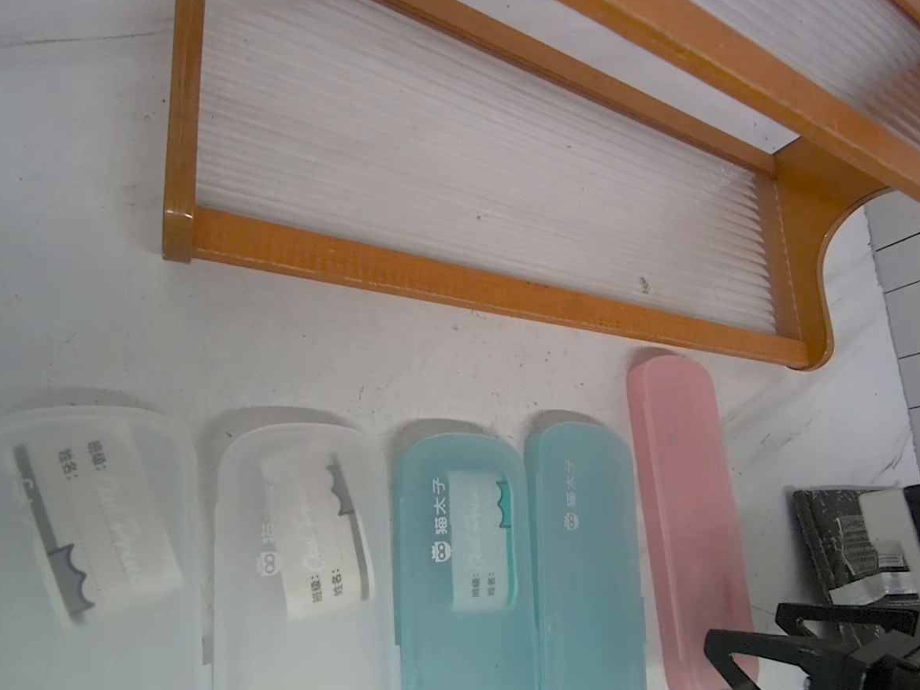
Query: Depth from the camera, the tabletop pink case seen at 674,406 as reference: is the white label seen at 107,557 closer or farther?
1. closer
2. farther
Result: 1.
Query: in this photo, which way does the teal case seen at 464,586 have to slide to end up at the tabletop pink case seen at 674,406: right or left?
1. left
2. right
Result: 2.
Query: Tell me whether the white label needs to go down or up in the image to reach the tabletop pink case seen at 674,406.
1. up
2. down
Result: 1.
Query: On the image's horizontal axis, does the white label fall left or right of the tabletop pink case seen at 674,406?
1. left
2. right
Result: 1.
